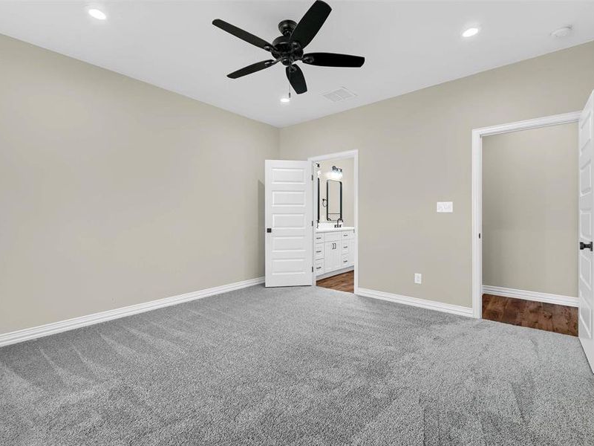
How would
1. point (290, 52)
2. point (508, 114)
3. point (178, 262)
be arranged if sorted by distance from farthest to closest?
point (178, 262), point (508, 114), point (290, 52)

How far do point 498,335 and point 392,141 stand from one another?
250cm

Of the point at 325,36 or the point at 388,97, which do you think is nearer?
the point at 325,36

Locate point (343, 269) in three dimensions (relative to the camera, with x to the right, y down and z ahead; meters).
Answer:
(0.94, 0.95, 6.21)

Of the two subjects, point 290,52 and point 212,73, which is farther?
point 212,73

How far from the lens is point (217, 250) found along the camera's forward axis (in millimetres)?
4382

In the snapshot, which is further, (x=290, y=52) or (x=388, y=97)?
(x=388, y=97)

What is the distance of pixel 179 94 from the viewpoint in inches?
153

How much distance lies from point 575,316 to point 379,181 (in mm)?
2687

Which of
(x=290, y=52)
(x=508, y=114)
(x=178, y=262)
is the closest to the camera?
(x=290, y=52)

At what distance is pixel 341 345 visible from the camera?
2.66 metres

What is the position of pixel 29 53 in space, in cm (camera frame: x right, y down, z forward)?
(-247, -155, 269)

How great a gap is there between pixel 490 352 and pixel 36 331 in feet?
13.2

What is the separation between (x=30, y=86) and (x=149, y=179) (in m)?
1.33

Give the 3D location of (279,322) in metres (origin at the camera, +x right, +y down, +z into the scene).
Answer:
(-0.19, 1.06, 3.20)

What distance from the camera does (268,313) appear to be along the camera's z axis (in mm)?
3502

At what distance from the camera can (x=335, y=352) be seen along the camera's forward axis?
2511 millimetres

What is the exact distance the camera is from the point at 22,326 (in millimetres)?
2664

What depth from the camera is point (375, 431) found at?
5.22 feet

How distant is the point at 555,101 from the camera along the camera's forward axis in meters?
3.00

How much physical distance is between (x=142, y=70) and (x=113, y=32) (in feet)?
2.28

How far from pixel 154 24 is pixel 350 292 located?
155 inches

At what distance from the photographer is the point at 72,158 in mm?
2950
